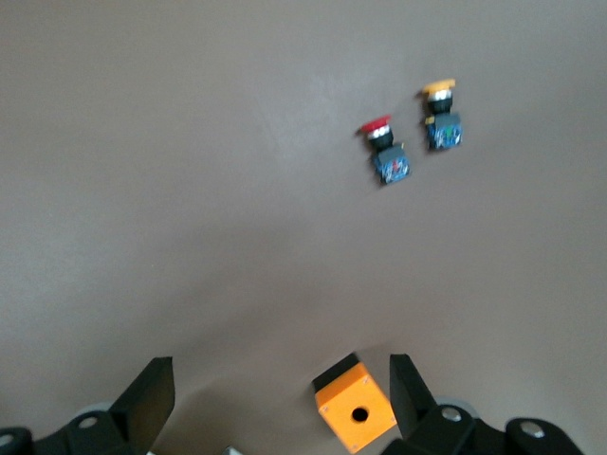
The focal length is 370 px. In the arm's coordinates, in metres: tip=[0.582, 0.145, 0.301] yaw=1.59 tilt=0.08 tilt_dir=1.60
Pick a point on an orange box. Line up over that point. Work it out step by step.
Orange box: pixel (353, 403)
Spot straight below the gripper: (275, 249)
Gap right in the picture ≈ 0.089 m
Gap up in the picture ≈ -0.182 m
Picture right, in the arm's axes = (cos(yaw), sin(yaw)) = (cos(1.59), sin(1.59)) = (-0.019, 1.000)
Picture up, in the arm's axes = (-sin(yaw), cos(yaw)) = (-1.000, -0.019)
Move = gap right · picture right + gap up · picture up = 0.089 · (-0.019, 1.000) + (-0.182) · (-1.000, -0.019) = (0.180, 0.092) m
New position = tip + move = (0.582, 0.145) + (0.180, 0.092) = (0.762, 0.237) m
Length of the move = √(0.180² + 0.092²) = 0.202 m
Already lined up (within 0.02 m)? 0.202 ≥ 0.02, so no
